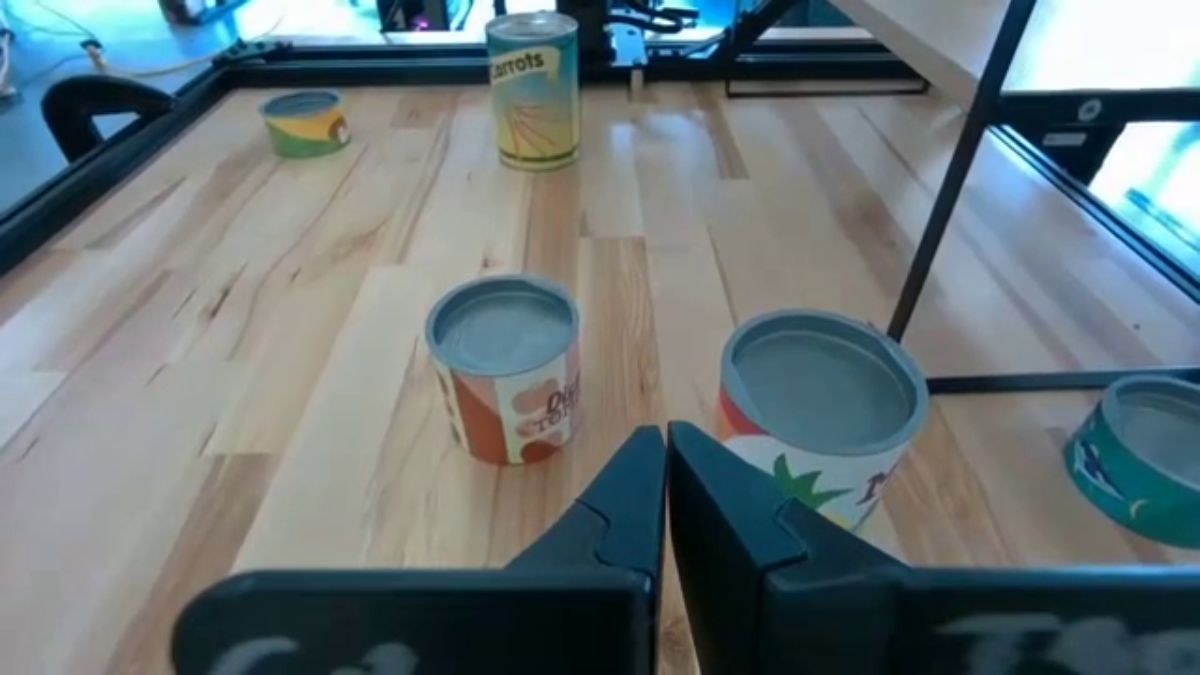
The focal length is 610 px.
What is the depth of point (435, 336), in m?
0.250
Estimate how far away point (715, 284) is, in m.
0.368
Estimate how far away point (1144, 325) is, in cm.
33.9
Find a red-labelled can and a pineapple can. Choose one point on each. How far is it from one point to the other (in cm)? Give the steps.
Red-labelled can: pixel (501, 327), depth ≈ 26.1 cm
Pineapple can: pixel (822, 400), depth ≈ 19.2 cm
Difference across the image ≈ 11.6 cm
Depth difference = 26.1 − 19.2 = 6.9 cm
Straight-line distance = √(difference across the image² + depth difference²) = √(11.6² + 6.9²) = 13.5 cm
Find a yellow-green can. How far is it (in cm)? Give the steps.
Location: (535, 36)
Edges: (492, 92), (578, 89)
Size in pixels = √((578 − 492)² + (92 − 89)²) = 86 px
Physical size ≈ 6.4 cm
Distance = focal length × physical size / size in pixels = 610 × 6.4 / 86 = 45.4 cm
